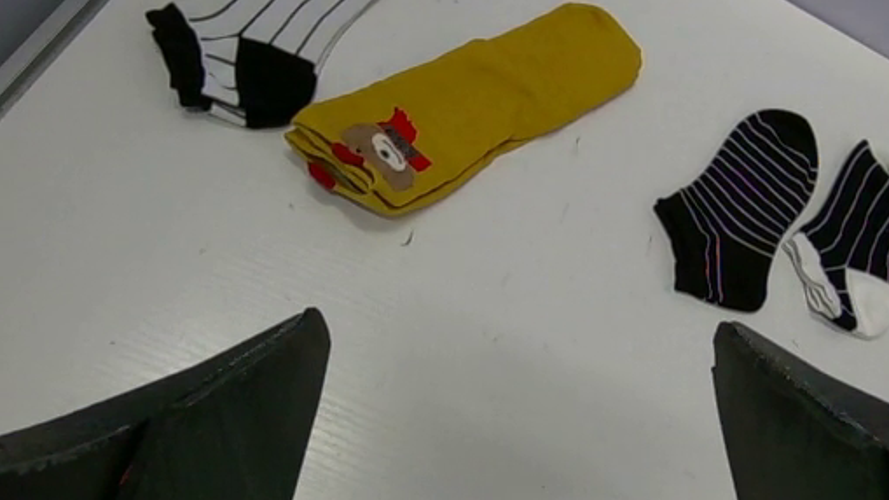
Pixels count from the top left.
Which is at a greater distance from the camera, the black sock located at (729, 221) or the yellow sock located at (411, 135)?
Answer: the black sock
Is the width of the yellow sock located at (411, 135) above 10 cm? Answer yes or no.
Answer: no
